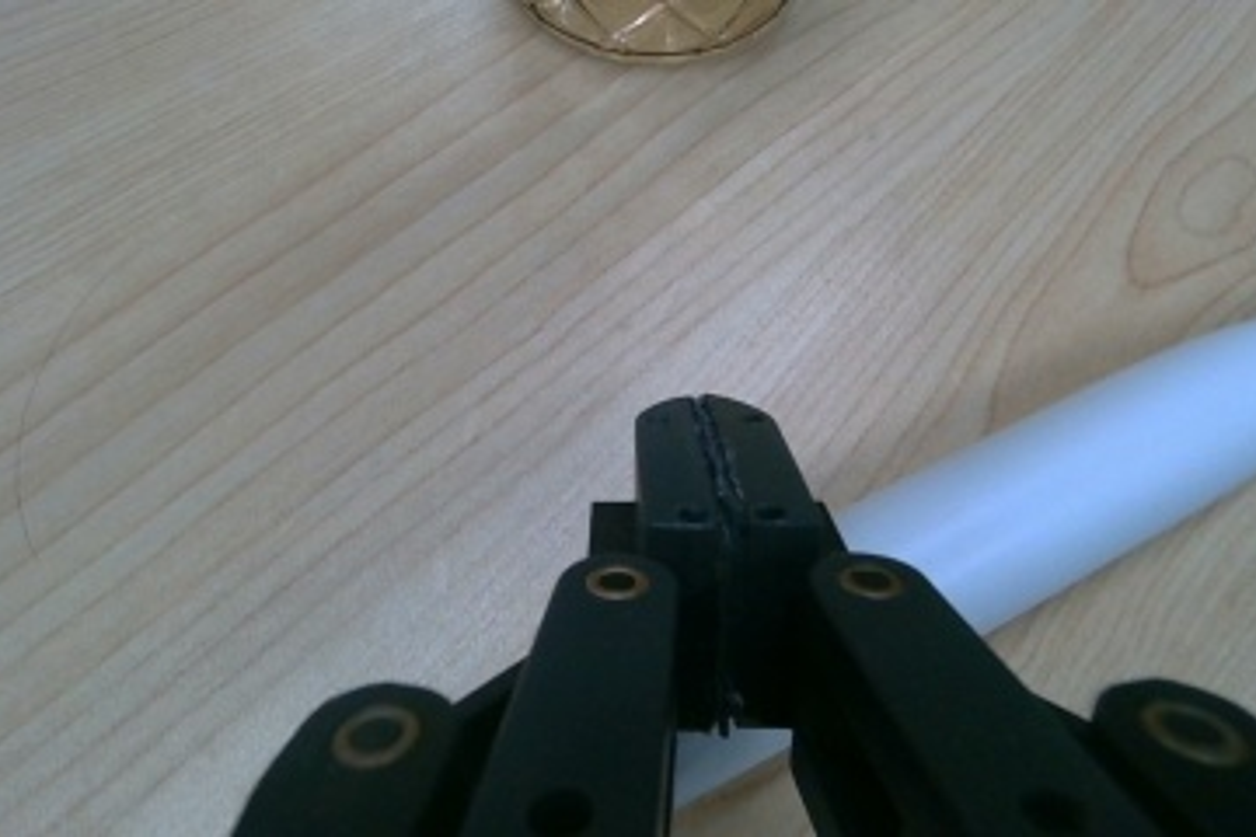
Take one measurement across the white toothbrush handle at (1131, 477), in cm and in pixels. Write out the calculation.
Actual size ≈ 2.5 cm
Edges: (1089, 393), (1159, 533)
Size in the image = √((1159 − 1089)² + (533 − 393)²) = 157 px
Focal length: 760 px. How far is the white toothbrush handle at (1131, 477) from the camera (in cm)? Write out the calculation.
Depth = focal length × actual size / size in the image = 760 × 2.5 / 157 = 12.1 cm
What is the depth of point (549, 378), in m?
0.137
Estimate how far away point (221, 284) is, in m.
0.143
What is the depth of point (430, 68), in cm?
16.4
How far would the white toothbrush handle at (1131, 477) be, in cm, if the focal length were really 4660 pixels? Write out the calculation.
Depth = focal length × actual size / size in the image = 4660 × 2.5 / 157 = 74.2 cm
